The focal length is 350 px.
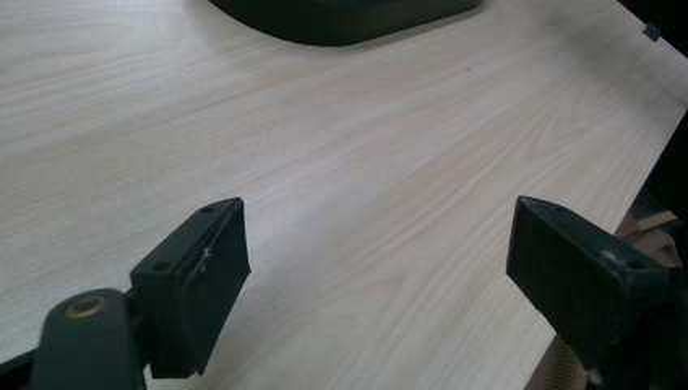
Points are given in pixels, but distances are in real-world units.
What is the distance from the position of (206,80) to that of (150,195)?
0.230ft

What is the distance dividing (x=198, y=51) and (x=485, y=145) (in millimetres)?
181

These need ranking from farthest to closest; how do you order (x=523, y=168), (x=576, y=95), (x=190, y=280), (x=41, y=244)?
1. (x=576, y=95)
2. (x=523, y=168)
3. (x=41, y=244)
4. (x=190, y=280)

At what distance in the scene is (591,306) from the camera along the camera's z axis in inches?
2.68

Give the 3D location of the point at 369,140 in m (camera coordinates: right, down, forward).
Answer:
(0.014, -0.030, 0.197)

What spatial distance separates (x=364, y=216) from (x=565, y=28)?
35.4cm

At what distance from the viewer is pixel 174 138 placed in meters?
0.16

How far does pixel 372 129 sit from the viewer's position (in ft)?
0.66

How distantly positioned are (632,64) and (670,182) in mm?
1004

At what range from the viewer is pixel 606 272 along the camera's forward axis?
0.06m

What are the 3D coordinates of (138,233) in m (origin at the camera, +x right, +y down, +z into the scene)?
(-0.078, 0.014, 0.134)

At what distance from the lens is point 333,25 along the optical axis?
20.9cm

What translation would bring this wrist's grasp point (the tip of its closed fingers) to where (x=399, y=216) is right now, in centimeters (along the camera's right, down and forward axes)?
(1.9, 0.3, 6.5)

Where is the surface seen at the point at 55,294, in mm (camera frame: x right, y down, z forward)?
(-96, 33, 116)

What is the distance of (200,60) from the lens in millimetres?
184

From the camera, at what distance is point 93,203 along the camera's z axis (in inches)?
5.25

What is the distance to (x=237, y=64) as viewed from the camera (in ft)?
0.63

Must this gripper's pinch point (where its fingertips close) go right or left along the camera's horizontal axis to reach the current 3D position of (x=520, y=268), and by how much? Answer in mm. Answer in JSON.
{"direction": "right", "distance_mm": 37}

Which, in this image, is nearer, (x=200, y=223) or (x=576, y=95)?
(x=200, y=223)

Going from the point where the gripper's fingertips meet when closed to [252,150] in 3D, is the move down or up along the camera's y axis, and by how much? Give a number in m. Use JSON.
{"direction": "up", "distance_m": 0.029}

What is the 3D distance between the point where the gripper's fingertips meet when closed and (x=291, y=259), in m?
0.05

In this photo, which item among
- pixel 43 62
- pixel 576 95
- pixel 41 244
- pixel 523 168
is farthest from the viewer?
pixel 576 95

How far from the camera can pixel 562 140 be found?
0.26 meters

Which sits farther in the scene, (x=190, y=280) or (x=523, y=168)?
(x=523, y=168)

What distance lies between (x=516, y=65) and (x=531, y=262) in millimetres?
262

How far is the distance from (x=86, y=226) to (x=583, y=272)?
15.4 cm

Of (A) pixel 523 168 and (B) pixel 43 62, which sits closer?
(B) pixel 43 62
